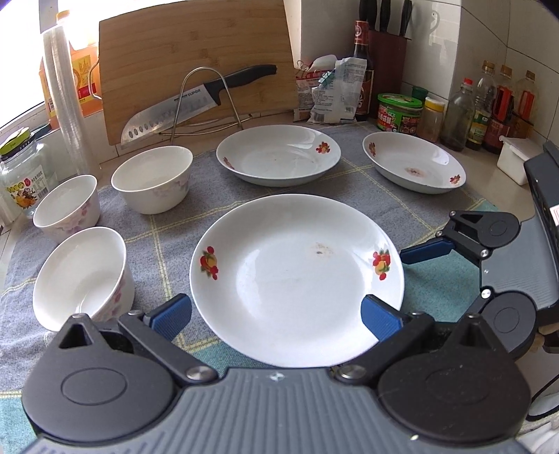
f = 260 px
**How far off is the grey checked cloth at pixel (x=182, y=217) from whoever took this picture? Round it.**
Approx. 31cm

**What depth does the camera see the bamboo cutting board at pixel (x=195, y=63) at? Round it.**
Approx. 37cm

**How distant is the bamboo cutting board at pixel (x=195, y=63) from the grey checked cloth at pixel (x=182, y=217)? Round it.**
Approx. 28cm

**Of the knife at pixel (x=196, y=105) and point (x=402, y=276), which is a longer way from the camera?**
The knife at pixel (x=196, y=105)

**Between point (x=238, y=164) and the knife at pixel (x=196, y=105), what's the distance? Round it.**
Approx. 14cm

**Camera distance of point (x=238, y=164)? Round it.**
Approx. 38cm

